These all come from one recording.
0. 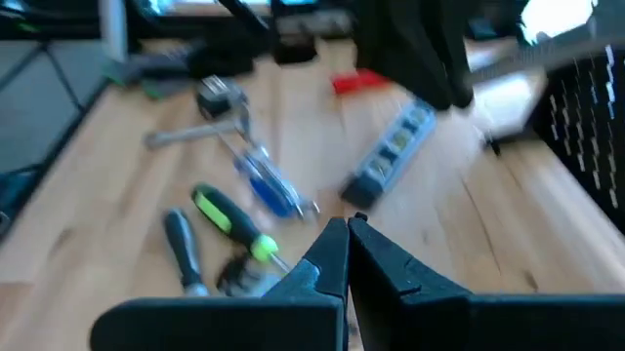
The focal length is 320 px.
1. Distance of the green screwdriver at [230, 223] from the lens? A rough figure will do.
approx. 0.31 metres
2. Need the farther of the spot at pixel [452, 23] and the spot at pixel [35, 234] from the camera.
the spot at pixel [35, 234]
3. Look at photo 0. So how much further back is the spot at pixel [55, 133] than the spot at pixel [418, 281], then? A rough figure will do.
approx. 0.35 metres
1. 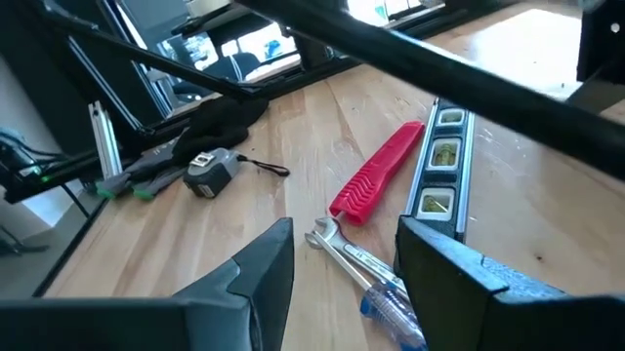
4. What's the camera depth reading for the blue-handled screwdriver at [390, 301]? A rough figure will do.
approx. 0.18 metres
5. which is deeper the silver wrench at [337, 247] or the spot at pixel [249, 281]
the silver wrench at [337, 247]
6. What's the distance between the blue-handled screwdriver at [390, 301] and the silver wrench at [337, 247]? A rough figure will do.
approx. 0.07 metres
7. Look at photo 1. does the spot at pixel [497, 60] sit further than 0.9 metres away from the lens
no
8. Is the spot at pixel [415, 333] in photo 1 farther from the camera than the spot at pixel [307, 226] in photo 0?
no
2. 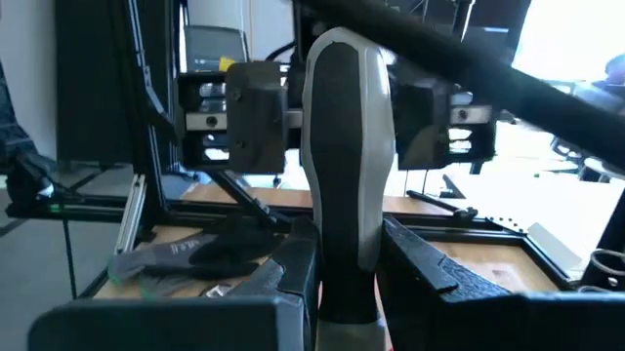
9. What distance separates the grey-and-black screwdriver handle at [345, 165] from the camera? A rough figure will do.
approx. 0.09 metres
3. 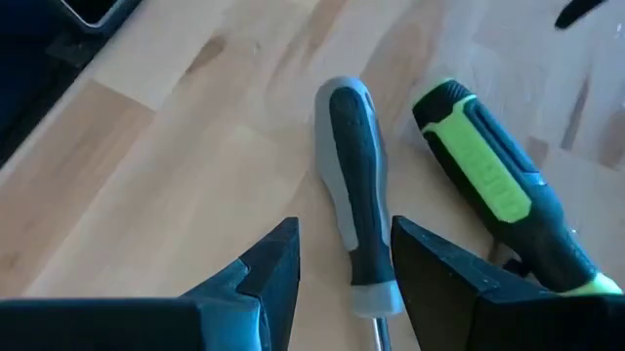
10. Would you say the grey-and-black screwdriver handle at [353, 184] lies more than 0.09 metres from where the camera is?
yes
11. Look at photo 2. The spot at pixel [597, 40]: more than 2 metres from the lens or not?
yes
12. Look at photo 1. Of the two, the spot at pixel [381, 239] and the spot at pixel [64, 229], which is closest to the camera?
the spot at pixel [381, 239]
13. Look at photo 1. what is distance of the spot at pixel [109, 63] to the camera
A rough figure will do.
approx. 2.09 metres
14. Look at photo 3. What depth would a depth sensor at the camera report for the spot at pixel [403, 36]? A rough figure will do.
approx. 0.18 metres
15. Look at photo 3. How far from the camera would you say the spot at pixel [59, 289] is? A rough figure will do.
approx. 0.14 metres
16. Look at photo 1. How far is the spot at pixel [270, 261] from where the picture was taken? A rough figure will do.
approx. 0.07 metres
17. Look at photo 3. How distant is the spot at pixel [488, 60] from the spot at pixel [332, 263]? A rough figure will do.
approx. 0.14 metres
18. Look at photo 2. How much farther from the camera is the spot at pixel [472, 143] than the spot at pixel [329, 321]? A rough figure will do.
approx. 0.09 metres
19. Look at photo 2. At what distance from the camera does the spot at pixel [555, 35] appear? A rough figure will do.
approx. 2.72 metres
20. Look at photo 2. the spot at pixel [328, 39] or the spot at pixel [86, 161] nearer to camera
the spot at pixel [328, 39]
